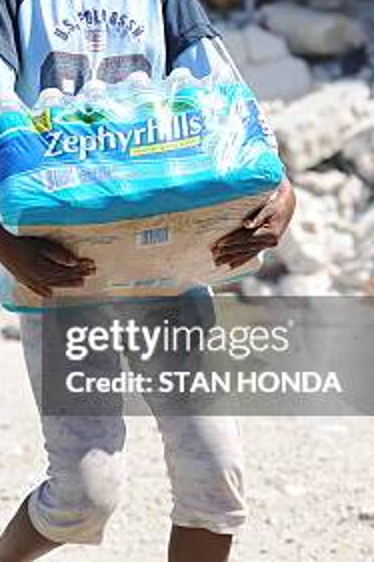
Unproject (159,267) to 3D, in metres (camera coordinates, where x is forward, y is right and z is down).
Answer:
(2.69, -0.04, -0.02)

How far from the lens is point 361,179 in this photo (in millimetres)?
8171

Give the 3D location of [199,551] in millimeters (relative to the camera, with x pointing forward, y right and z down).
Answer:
(2834, 19, 442)

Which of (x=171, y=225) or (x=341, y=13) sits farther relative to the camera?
(x=341, y=13)

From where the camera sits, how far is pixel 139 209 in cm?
253

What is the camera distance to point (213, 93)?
8.66 feet

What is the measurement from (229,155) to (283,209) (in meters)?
0.19

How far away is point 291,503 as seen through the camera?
15.0 feet

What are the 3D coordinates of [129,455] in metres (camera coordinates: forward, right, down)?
(5.10, -0.17, 0.52)

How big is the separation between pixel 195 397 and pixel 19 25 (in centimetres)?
68

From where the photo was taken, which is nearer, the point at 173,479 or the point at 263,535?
the point at 173,479

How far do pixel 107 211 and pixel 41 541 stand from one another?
0.70m

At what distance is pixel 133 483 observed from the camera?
480 cm

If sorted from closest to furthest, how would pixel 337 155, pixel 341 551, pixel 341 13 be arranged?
1. pixel 341 551
2. pixel 337 155
3. pixel 341 13

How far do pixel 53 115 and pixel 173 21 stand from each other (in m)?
0.42

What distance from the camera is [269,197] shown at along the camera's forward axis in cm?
265

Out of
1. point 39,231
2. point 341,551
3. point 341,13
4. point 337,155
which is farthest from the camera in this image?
point 341,13

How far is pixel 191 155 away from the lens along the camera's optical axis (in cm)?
254

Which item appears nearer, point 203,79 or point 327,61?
point 203,79

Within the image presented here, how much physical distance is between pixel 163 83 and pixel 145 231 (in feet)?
0.85

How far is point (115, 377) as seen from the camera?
289 centimetres

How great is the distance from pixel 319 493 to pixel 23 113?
2.30 meters

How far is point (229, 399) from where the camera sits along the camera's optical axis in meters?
2.93
